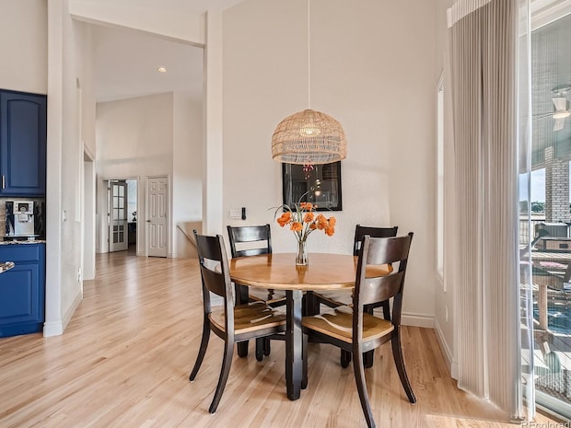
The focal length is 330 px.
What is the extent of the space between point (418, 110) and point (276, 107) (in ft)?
5.11

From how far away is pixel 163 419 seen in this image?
1.81m

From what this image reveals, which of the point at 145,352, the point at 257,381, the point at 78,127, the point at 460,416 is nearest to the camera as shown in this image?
the point at 460,416

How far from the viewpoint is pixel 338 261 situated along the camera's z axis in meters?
2.53

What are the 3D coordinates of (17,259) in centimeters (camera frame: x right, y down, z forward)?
(-245, 41, 302)

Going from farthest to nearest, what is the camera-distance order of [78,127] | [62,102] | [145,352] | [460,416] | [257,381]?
[78,127] > [62,102] > [145,352] > [257,381] > [460,416]

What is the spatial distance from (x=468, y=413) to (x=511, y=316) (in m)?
0.61

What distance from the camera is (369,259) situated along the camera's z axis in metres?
1.73

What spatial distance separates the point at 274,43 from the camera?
3876 millimetres

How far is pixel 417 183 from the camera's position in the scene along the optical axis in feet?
10.8

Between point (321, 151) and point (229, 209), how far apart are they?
5.97 ft

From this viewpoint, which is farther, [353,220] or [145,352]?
[353,220]

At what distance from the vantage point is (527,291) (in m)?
1.72

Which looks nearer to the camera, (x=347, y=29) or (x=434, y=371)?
(x=434, y=371)

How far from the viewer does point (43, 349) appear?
9.03ft

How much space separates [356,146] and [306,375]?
7.67 ft

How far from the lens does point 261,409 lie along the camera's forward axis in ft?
6.24

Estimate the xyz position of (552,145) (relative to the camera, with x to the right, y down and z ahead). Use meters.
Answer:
(1.45, -0.37, 1.79)

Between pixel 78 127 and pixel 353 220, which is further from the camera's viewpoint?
pixel 78 127

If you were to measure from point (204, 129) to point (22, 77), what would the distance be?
1813 millimetres

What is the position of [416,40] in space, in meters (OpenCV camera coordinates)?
(1.32, -1.75, 3.30)

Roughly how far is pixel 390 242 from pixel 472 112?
0.95 m

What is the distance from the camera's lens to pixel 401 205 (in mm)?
3367
